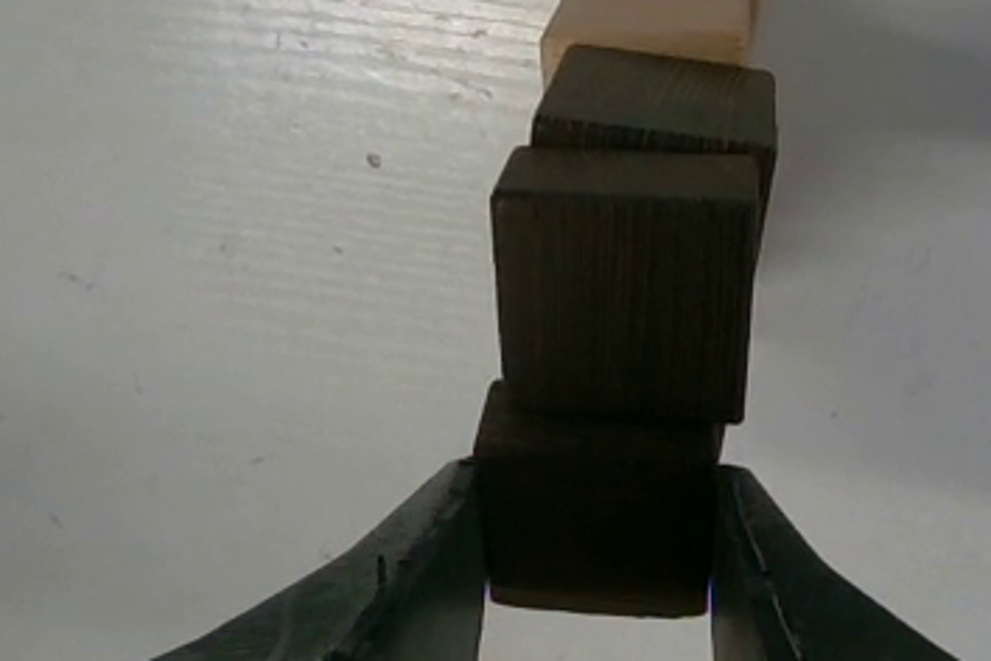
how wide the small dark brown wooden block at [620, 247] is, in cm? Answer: Approx. 2.9 cm
